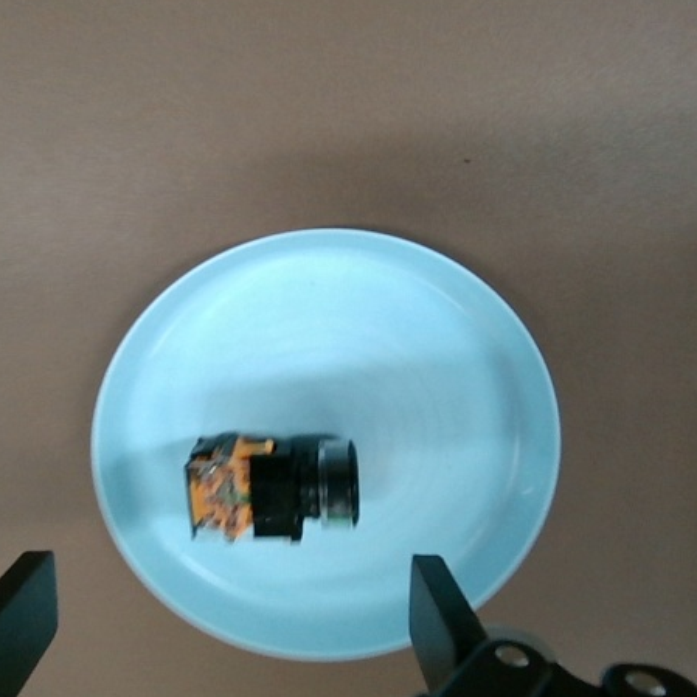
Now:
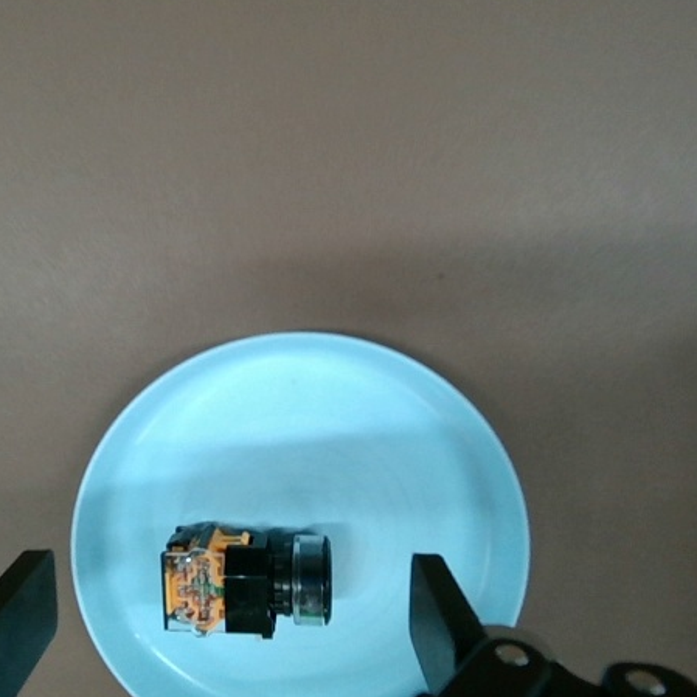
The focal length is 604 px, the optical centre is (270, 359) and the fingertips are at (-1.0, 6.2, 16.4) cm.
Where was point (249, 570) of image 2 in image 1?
[275, 477]
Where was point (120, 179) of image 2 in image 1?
[113, 68]
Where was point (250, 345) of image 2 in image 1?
[265, 246]
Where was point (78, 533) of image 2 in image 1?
[98, 448]
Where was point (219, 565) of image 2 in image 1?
[244, 474]
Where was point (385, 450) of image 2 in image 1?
[411, 352]
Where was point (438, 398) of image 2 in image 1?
[466, 294]
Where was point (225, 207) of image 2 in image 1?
[230, 94]
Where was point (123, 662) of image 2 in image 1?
[155, 569]
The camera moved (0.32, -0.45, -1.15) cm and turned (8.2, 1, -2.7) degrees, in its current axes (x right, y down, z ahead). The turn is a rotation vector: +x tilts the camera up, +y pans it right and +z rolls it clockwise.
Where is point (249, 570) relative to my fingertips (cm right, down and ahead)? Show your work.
Same point in image 1: (275, 477)
Lens distortion: small
Corrected for the turn = (275, 477) rotated by (-8.2, -1, 2.7) degrees = (257, 570)
Disparity in x = 257 - 249 = 8 px, too small to triangulate
Depth by eye ≈ 23.3 cm
Right of the camera = (x - centre x) · depth / focal length = (249 - 270) · 23.3 / 604 = -0.8 cm
Down from the camera = (y - centre y) · depth / focal length = (570 - 359) · 23.3 / 604 = 8.1 cm
From the fingertips = (right, down, depth) - fingertips = (-0.8, 8.1, 23.3) - (-1.0, 6.2, 16.4) = (0.2, 1.9, 6.9) cm
Between the fingers? no
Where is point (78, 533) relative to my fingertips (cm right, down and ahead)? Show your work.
Same point in image 1: (98, 448)
Lens distortion: small
Corrected for the turn = (98, 448) rotated by (-8.2, -1, 2.7) degrees = (75, 531)
Disparity in x = 75 - 78 = -3 px, too small to triangulate
Depth by eye ≈ 24.4 cm
Right of the camera = (x - centre x) · depth / focal length = (78 - 270) · 24.4 / 604 = -7.8 cm
Down from the camera = (y - centre y) · depth / focal length = (533 - 359) · 24.4 / 604 = 7.0 cm
From the fingertips = (right, down, depth) - fingertips = (-7.8, 7.0, 24.4) - (-1.0, 6.2, 16.4) = (-6.8, 0.8, 8.0) cm
Between the fingers? no
